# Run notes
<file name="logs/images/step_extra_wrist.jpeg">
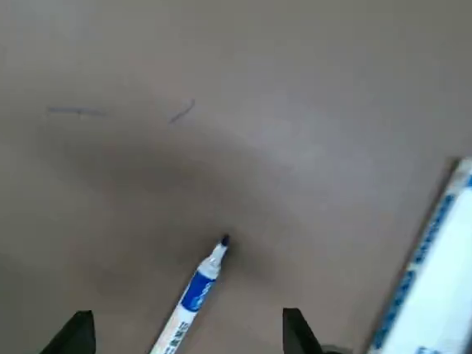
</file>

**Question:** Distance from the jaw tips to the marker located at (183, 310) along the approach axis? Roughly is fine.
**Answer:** approximately 64 mm

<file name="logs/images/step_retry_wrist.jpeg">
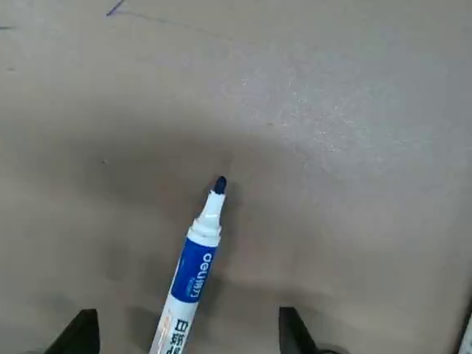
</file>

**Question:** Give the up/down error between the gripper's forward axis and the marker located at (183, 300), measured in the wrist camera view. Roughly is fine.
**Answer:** up: 10 mm

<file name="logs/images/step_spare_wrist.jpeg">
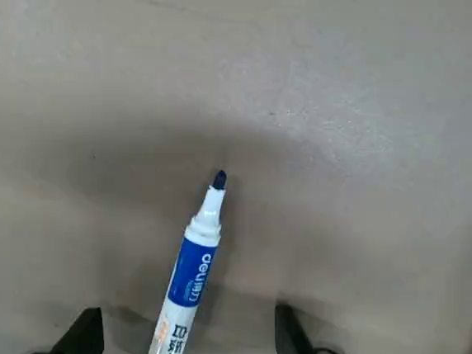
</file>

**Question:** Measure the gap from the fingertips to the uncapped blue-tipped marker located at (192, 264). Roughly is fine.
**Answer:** approximately 36 mm

